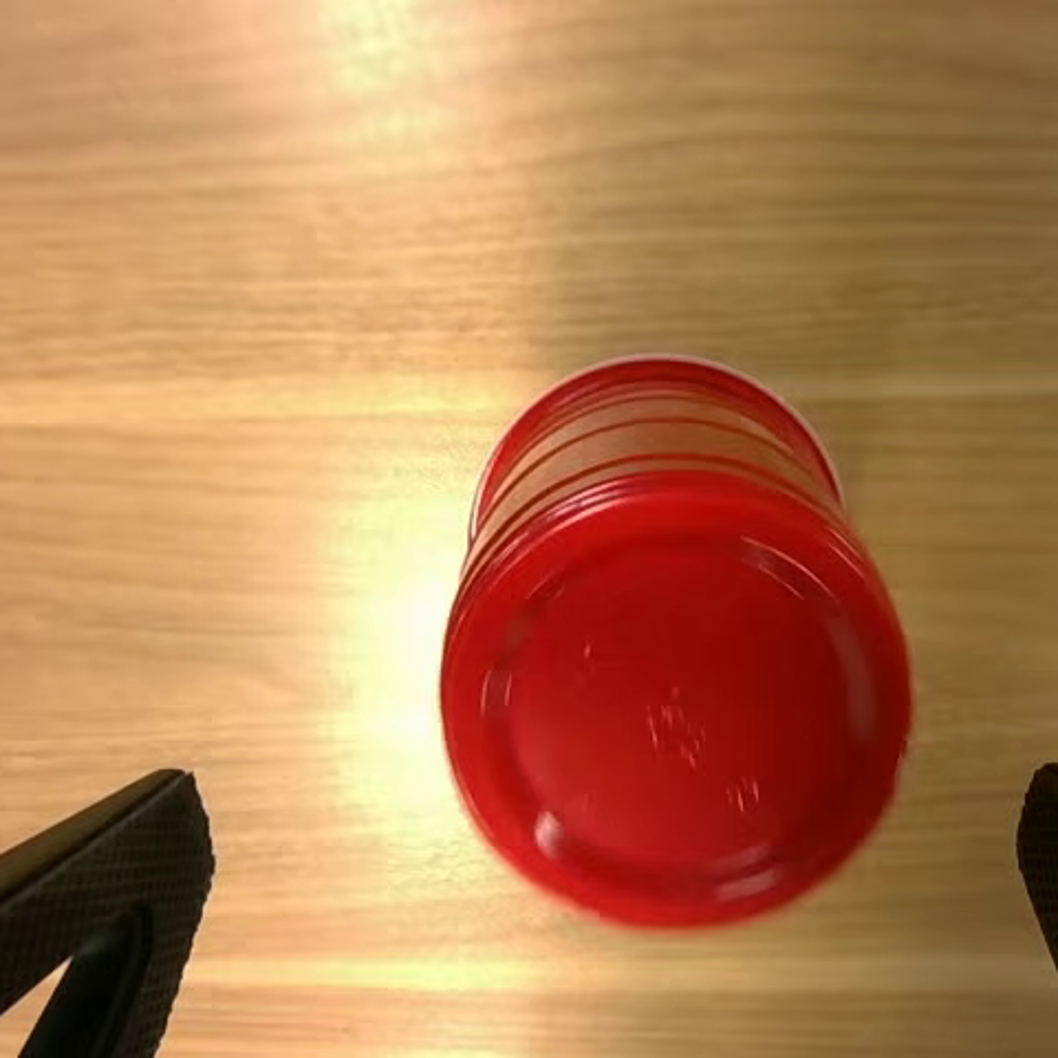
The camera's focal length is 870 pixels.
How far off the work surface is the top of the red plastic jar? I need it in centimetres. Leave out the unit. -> 11
